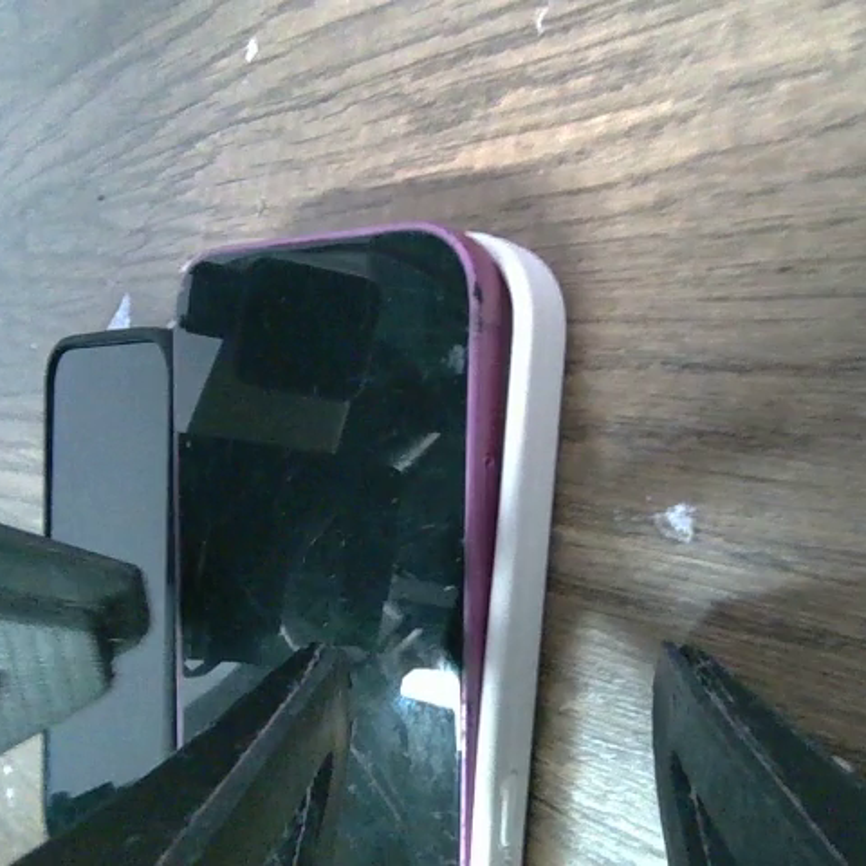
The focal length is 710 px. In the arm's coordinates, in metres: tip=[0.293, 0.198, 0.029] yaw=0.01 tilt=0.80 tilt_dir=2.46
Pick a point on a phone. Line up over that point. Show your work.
Phone: pixel (340, 359)
Going straight down, the gripper lands at: (510, 683)
Offset right in the picture ≈ -0.029 m
Offset up in the picture ≈ 0.046 m
Picture right, in the arm's axes = (cos(yaw), sin(yaw)) = (cos(0.01), sin(0.01)) = (1.000, 0.010)
Picture up, in the arm's axes = (-sin(yaw), cos(yaw)) = (-0.010, 1.000)
Move = offset right * picture right + offset up * picture up = -0.029 * (1.000, 0.010) + 0.046 * (-0.010, 1.000) = (-0.029, 0.046) m
Goal = tip + move = (0.293, 0.198) + (-0.029, 0.046) = (0.264, 0.244) m
Distance to move = sqrt((-0.029)^2 + 0.046^2) = 0.054 m
Lined up already (within 0.02 m)? 0.054 >= 0.02, so no
